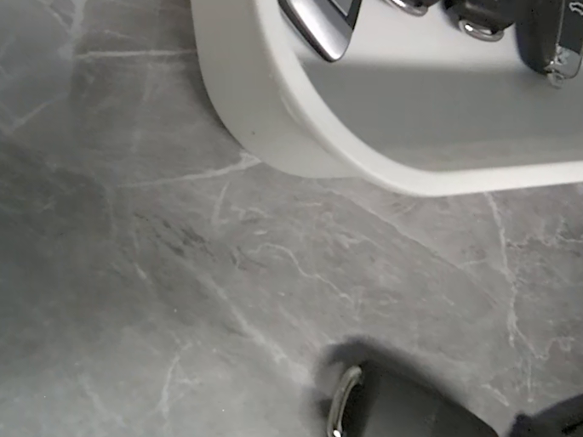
Q: How far would I have to move to get from the spot at x=32, y=6 to the spot at x=216, y=102 in a straight line in m?
A: The segment joining the spot at x=32, y=6 and the spot at x=216, y=102 has a length of 0.060 m.
Q: Check whether the distance from the camera to the spot at x=216, y=102 exceeds 0.07 m. True or false?
A: True.
Q: Depth order question: does the spot at x=422, y=354 come after the spot at x=575, y=288 going away from the camera? True or false?
A: False.
Q: Tell me if the spot at x=554, y=2 is beyond 0.33 m from the camera. True or false?
A: False.
Q: Camera distance of the spot at x=32, y=6 in m?
A: The distance between the lens and the spot at x=32, y=6 is 0.154 m.
